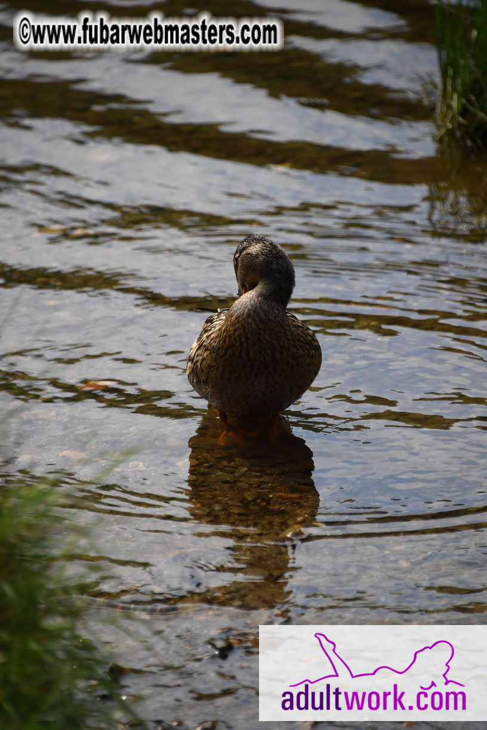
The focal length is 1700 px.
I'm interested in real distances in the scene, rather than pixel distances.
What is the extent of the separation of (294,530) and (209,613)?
1.23 m

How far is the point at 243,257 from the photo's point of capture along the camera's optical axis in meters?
10.0

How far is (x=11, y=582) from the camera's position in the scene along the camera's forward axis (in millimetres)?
5777

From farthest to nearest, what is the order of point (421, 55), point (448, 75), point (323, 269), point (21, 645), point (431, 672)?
point (421, 55) > point (448, 75) > point (323, 269) > point (431, 672) > point (21, 645)

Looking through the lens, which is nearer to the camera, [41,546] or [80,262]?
[41,546]

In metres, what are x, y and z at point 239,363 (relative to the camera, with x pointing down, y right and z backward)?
(-0.01, -0.02, -9.18)

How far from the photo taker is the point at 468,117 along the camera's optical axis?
18844 millimetres

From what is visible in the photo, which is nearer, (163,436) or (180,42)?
(163,436)

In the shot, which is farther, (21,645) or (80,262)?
(80,262)

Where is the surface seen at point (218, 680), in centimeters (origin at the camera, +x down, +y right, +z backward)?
(121, -9, -650)

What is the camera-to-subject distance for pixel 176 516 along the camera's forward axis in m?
8.60

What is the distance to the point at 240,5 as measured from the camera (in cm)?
2631

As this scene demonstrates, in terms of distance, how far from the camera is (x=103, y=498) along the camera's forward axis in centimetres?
876

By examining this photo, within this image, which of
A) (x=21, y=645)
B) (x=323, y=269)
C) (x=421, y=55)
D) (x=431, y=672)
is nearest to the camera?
(x=21, y=645)

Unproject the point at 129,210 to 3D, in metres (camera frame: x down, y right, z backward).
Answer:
(-1.50, -1.10, -16.47)

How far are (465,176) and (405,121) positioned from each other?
281cm

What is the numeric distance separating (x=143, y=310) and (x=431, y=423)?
134 inches

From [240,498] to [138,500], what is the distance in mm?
561

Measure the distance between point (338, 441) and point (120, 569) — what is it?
252cm

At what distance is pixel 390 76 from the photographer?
74.2 feet

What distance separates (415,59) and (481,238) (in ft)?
29.0

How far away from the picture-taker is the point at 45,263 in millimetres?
14469

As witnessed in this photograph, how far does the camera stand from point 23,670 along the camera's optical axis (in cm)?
534
